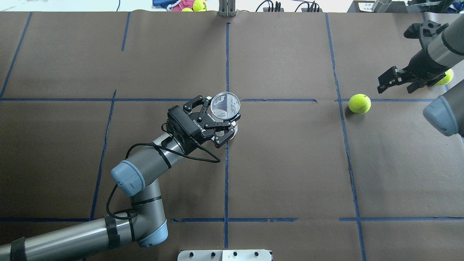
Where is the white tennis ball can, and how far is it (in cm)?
(225, 105), 74.5 cm
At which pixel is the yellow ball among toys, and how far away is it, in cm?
(198, 5), 111.6 cm
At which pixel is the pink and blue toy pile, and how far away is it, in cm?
(171, 5), 116.4 cm
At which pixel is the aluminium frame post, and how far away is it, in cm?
(226, 7), 99.0 cm
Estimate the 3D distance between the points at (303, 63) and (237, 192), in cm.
53.7
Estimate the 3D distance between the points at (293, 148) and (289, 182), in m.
0.114
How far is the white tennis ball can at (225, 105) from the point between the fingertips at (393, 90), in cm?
49.2
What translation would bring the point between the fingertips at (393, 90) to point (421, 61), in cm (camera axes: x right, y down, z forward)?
-2.7, -4.6, -14.4
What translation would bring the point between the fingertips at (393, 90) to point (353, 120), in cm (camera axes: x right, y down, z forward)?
-5.3, 8.1, 13.3
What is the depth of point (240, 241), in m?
0.736
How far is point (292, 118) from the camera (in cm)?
87.4
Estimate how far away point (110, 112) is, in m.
0.872
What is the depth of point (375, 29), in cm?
101.6
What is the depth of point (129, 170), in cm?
53.1
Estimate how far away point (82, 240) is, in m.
0.543
